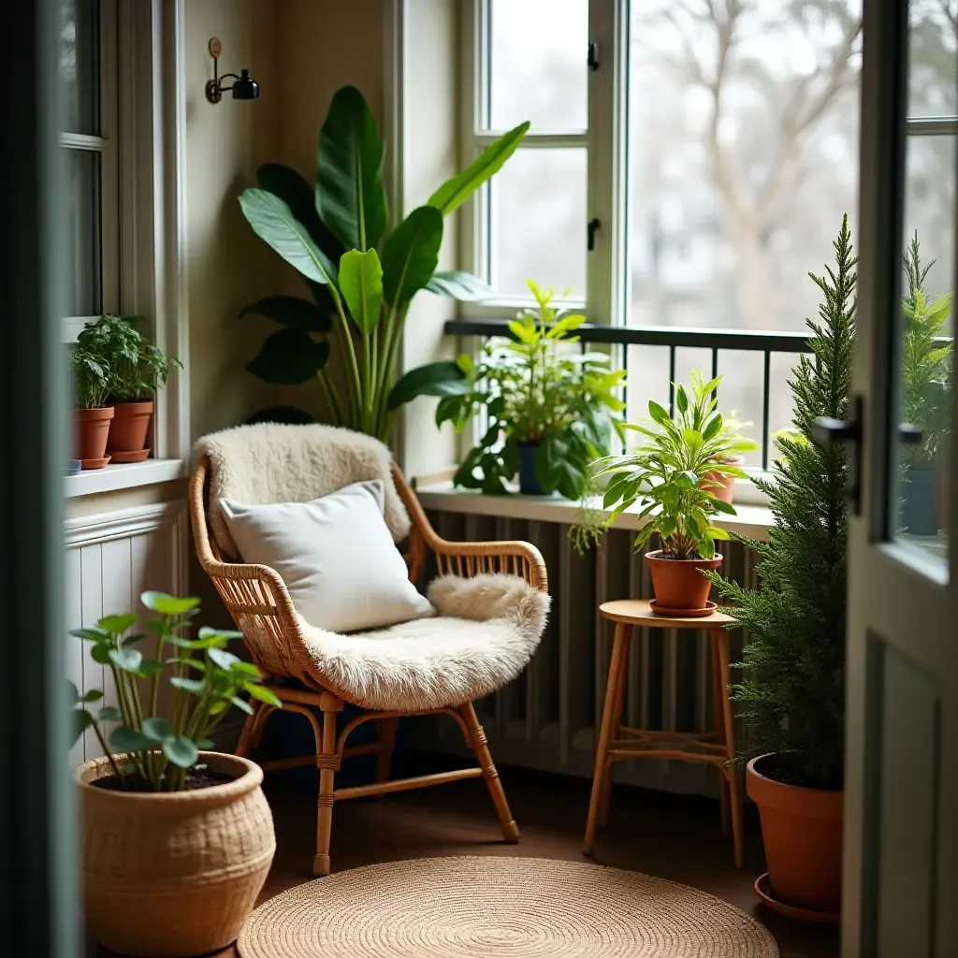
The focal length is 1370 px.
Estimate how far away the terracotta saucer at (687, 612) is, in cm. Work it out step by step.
Endpoints: (650, 608), (717, 608)
Actual size ≈ 15.9 cm
Apparent size = 717 − 650 = 67 px
Distance from the camera = focal length × actual size / apparent size = 1370 × 15.9 / 67 = 325.1 cm
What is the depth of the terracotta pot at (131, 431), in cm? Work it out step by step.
Endpoints: (133, 402), (127, 462)
Actual size ≈ 15.5 cm
Apparent size = √((133 − 127)² + (462 − 402)²) = 60 px
Distance from the camera = focal length × actual size / apparent size = 1370 × 15.5 / 60 = 353.9 cm
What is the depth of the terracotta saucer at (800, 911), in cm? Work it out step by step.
Endpoints: (754, 880), (836, 924)
Actual size ≈ 19.7 cm
Apparent size = √((836 − 754)² + (924 − 880)²) = 93 px
Distance from the camera = focal length × actual size / apparent size = 1370 × 19.7 / 93 = 290.2 cm
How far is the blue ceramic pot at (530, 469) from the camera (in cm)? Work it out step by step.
Endpoints: (527, 442), (533, 495)
Actual size ≈ 14.9 cm
Apparent size = √((533 − 527)² + (495 − 442)²) = 53 px
Distance from the camera = focal length × actual size / apparent size = 1370 × 14.9 / 53 = 385.2 cm
